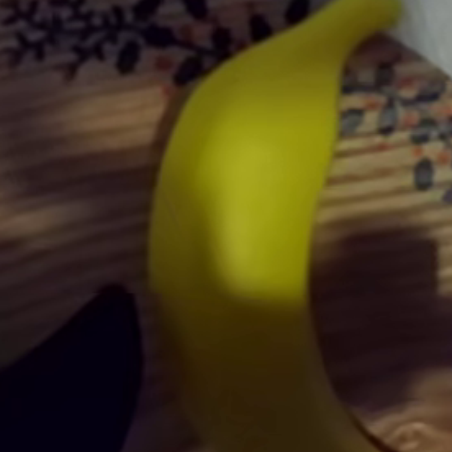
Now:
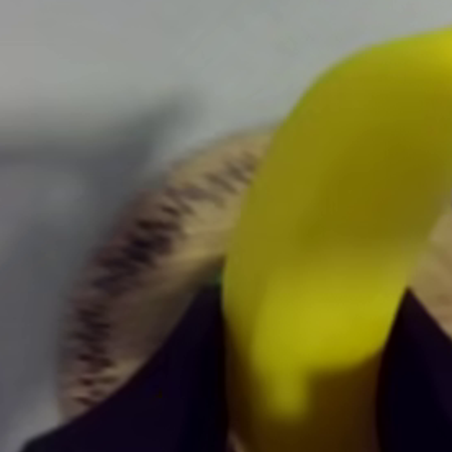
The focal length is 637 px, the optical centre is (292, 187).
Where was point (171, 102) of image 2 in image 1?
out of view
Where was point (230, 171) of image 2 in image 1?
out of view
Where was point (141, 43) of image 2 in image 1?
out of view
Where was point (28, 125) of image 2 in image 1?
out of view
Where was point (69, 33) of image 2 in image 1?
out of view
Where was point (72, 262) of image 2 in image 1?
out of view
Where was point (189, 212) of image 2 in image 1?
out of view
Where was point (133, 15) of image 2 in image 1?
out of view
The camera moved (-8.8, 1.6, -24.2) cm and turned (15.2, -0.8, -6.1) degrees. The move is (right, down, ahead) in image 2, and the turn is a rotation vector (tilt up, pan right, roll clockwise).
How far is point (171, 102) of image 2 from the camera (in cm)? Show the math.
Same point in image 1: out of view, so can't triangulate
Depth ≈ 38.3 cm
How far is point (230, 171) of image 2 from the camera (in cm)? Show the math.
Same point in image 1: out of view, so can't triangulate
Depth ≈ 37.0 cm
